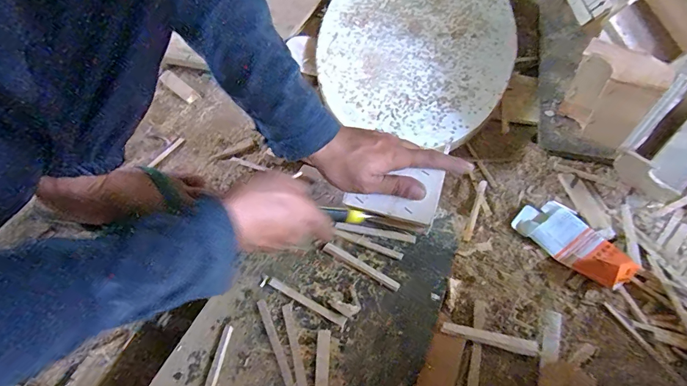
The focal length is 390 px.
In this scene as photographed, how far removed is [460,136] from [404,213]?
0.569 feet

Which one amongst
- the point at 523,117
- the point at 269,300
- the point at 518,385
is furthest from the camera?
the point at 523,117

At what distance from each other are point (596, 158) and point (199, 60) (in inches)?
23.75

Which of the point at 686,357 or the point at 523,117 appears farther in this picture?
the point at 523,117

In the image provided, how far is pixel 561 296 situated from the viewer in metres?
0.402

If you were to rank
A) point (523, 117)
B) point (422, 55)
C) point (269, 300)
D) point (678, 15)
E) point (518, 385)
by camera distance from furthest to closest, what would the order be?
point (422, 55), point (523, 117), point (678, 15), point (269, 300), point (518, 385)

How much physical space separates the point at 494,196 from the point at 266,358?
329 mm

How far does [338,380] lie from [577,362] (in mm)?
221

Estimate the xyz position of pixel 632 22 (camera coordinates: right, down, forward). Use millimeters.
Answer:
(363, -214, 484)

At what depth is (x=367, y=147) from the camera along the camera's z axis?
1.288 feet

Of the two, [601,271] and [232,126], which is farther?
[232,126]

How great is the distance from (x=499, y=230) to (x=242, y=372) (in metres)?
0.321

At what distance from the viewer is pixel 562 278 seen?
417mm

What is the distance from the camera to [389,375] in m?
0.353

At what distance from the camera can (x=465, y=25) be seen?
26.80 inches

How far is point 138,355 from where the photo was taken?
1.295 ft

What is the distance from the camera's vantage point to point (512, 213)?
0.475 m

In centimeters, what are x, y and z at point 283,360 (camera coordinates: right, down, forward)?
(-5.5, 15.4, 36.3)

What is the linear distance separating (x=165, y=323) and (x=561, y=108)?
577 mm

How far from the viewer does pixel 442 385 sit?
34.9cm

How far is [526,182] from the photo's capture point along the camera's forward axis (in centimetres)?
50.6

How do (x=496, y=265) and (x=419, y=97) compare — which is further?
(x=419, y=97)

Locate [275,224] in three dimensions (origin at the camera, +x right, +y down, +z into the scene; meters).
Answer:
(-0.060, 0.028, 0.352)
